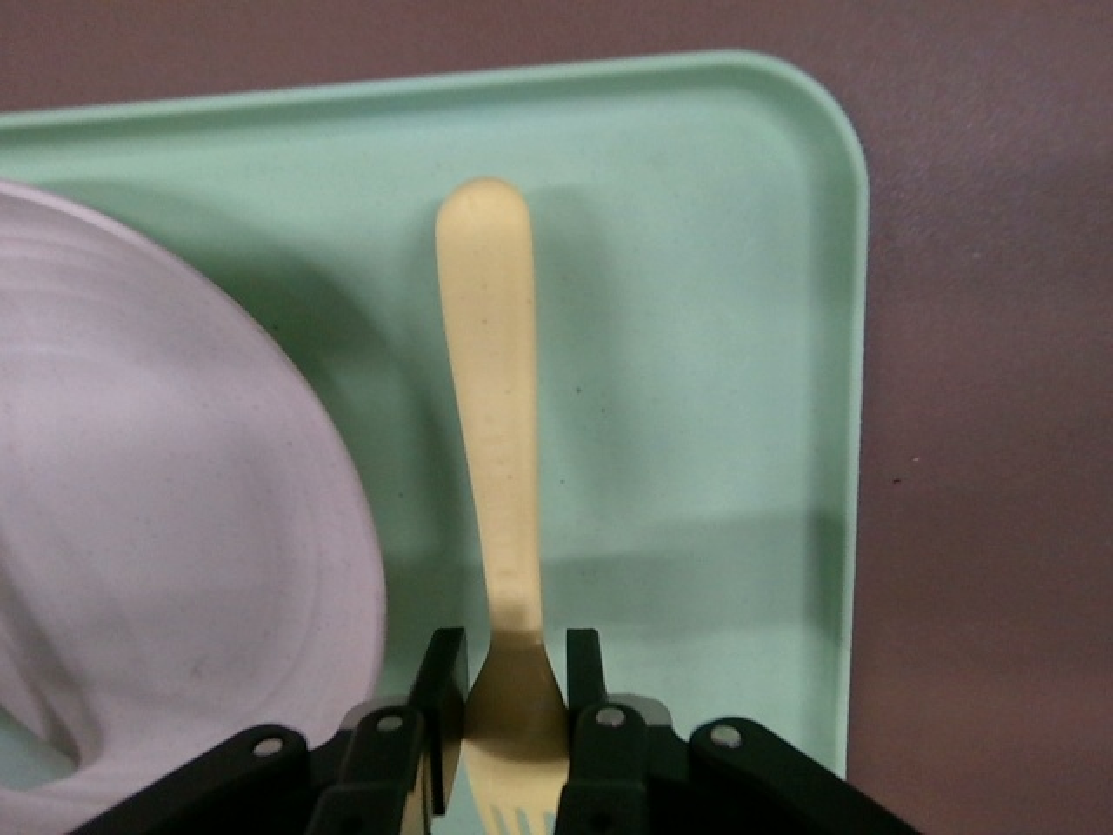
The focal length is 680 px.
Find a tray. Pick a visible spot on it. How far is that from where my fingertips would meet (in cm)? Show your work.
Where the fingertips would meet: pixel (516, 665), depth ~ 16.4 cm
Tray: pixel (696, 312), depth ~ 17.3 cm
Ahead = object depth - fingertip depth = 17.3 - 16.4 = 0.9 cm
Right of the fingertips ~ 4.6 cm
Down from the fingertips ~ -8.8 cm
Straight-line distance = sqrt(ahead**2 + right**2 + down**2) = sqrt(0.9**2 + 4.6**2 + (-8.8)**2) = 10.0 cm
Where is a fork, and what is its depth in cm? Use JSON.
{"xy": [496, 472], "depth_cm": 14.4}
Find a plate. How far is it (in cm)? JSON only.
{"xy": [174, 486], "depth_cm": 18.5}
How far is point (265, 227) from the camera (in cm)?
17.0
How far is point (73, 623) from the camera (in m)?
0.197
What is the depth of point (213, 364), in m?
0.176
